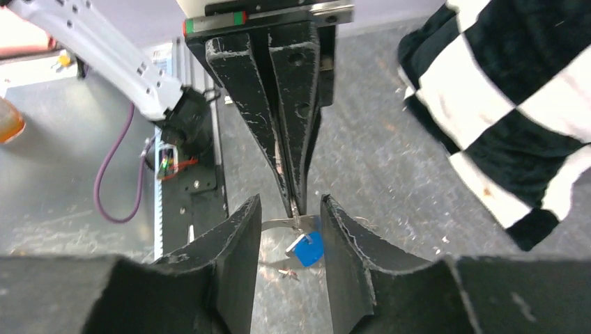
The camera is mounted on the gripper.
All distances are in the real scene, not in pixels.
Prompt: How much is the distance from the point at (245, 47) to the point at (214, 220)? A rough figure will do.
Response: About 44 cm.

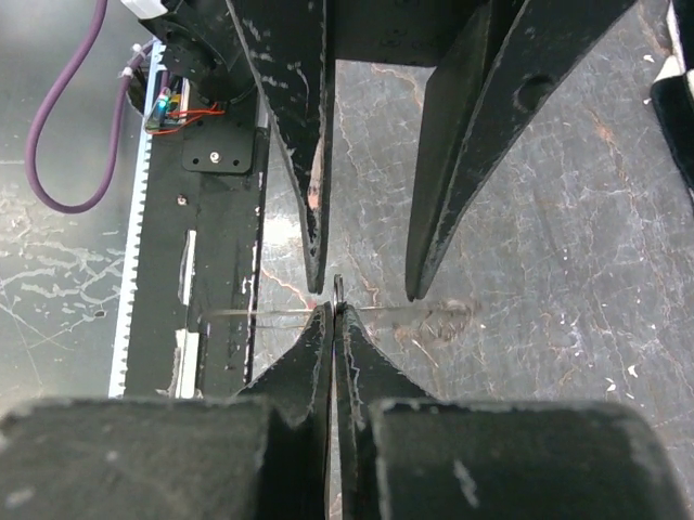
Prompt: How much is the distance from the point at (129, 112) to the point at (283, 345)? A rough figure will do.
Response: About 28 cm.

